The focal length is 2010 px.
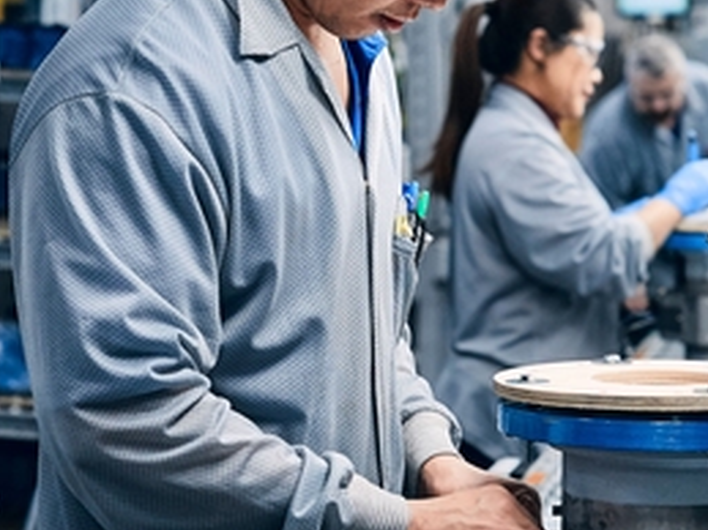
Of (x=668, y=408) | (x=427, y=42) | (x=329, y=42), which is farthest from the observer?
(x=427, y=42)

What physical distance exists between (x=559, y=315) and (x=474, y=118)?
0.51 meters

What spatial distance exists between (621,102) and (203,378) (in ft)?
18.5

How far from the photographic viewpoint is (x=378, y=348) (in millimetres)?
2046

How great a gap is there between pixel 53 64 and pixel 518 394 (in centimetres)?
52

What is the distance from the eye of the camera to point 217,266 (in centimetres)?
184

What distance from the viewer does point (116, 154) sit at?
69.6 inches

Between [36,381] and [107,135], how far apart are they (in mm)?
227

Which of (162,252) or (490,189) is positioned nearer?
(162,252)

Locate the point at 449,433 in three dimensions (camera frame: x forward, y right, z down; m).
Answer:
(2.31, 0.11, 0.19)

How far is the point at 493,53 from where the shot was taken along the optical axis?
4363 millimetres

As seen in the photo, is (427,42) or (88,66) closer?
(88,66)

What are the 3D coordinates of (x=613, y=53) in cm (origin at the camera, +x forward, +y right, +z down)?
(959, 124, -101)

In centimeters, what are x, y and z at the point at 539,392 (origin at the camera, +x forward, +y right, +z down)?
(182, 17, 11)

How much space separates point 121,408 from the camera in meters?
1.73

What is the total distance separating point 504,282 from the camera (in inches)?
168

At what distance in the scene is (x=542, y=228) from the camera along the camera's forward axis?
415 cm

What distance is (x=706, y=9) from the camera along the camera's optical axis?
42.3 ft

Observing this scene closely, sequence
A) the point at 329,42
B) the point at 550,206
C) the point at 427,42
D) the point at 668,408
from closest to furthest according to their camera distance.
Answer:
the point at 668,408 → the point at 329,42 → the point at 550,206 → the point at 427,42

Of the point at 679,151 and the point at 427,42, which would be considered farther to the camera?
the point at 679,151

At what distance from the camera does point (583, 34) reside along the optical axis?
4.32m

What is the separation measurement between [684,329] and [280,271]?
8.01 ft

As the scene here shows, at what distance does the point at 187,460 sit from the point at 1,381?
3.18 metres
